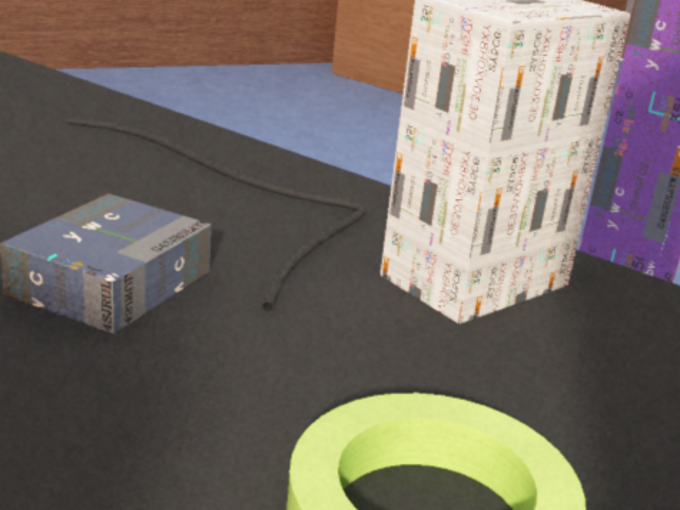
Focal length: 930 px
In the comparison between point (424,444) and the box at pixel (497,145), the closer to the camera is point (424,444).
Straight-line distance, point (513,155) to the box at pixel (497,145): 1.6 centimetres.
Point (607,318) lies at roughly 53.0 centimetres from the camera.
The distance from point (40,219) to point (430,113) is 25.4 centimetres.
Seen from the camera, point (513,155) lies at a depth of 47.7 centimetres.
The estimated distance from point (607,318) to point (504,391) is 11.3 centimetres.
